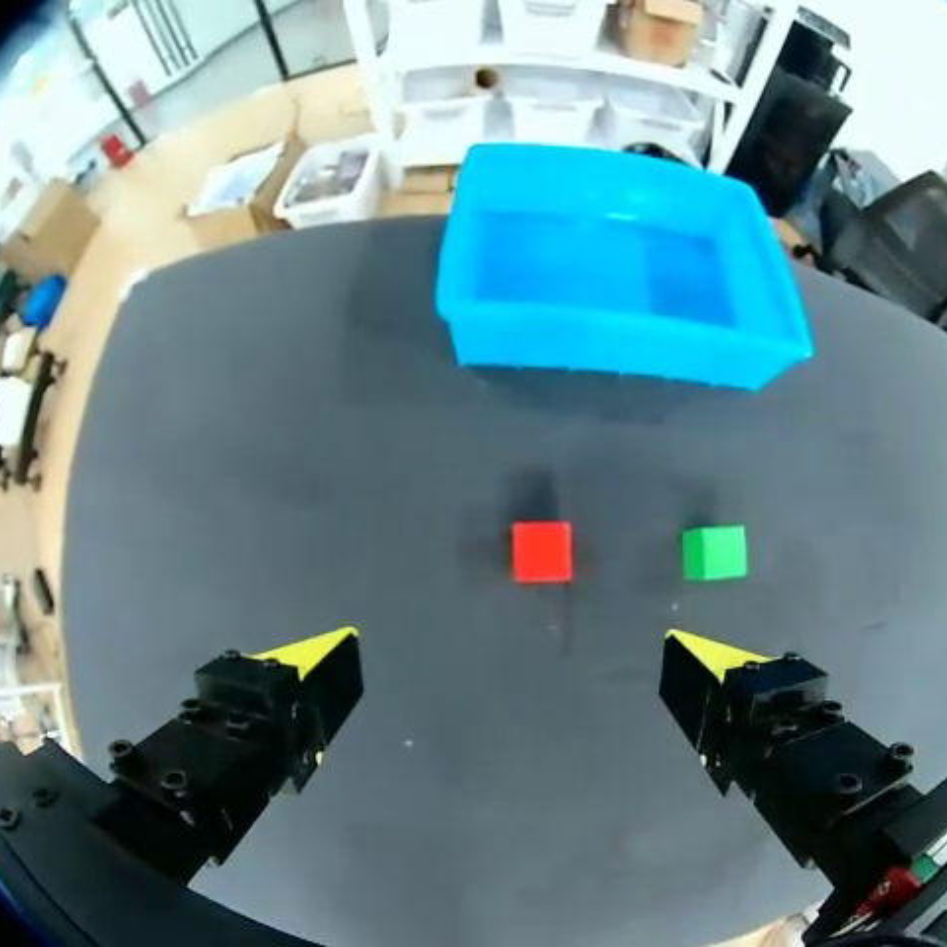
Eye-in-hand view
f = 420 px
Query: If the small red cube near (539, 543) were nudged slightly to the right from the camera's view, would the small red cube near (539, 543) and the green cube near (715, 551) end up closer together or further apart?
Result: closer together
Query: Which has fewer pixel columns between it and the image's left edge: the small red cube near (539, 543) or the green cube near (715, 551)?
Result: the small red cube
